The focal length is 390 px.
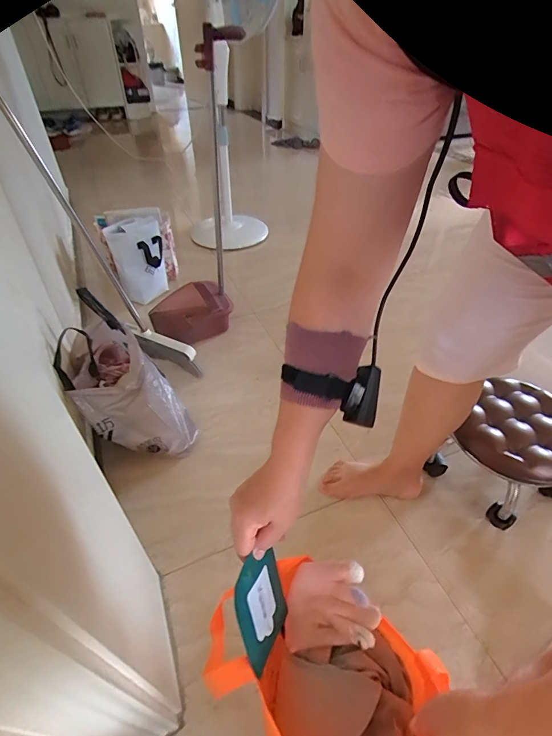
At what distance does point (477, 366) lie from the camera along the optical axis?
61.3 centimetres

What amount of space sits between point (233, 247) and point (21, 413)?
110.0cm

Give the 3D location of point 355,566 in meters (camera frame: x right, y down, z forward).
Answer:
(0.098, 0.245, 0.476)

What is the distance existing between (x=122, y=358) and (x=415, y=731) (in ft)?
3.114

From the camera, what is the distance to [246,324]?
4.421 ft

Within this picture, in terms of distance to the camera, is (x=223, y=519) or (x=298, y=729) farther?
(x=223, y=519)

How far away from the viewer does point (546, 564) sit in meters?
0.764

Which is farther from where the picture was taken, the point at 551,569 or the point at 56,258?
the point at 56,258

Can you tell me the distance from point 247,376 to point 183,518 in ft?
1.470

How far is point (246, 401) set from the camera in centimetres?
107.5

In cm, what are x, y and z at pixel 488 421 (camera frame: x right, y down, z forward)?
(44.7, 11.2, 81.0)

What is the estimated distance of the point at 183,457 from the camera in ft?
3.089

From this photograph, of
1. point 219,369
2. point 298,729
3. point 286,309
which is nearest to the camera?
point 298,729

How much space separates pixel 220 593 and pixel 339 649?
0.338 m

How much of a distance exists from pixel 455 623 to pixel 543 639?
14.2 centimetres

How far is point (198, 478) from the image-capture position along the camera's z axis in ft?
3.048

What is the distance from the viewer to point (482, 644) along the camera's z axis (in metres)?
0.672

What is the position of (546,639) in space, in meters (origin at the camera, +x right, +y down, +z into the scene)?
(0.466, 0.469, 0.666)

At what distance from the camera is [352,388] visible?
422 millimetres

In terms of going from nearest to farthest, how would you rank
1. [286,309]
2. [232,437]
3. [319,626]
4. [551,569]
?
[319,626]
[551,569]
[232,437]
[286,309]

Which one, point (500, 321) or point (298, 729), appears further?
point (500, 321)

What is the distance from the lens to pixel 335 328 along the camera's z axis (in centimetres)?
39.3

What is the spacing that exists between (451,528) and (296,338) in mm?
664
